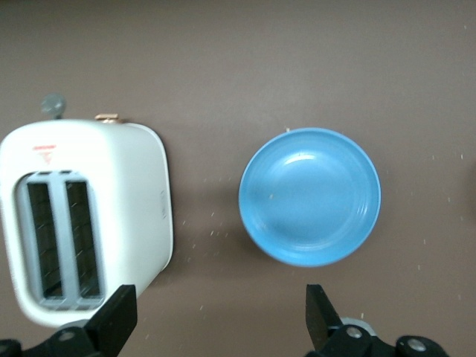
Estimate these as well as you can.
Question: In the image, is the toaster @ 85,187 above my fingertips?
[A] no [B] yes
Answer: B

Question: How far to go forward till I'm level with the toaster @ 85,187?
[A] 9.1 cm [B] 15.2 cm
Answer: B

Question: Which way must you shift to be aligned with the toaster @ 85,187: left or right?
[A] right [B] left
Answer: B

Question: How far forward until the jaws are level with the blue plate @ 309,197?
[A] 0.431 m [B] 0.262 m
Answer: B

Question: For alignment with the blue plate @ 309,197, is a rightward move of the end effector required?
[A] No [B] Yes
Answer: B

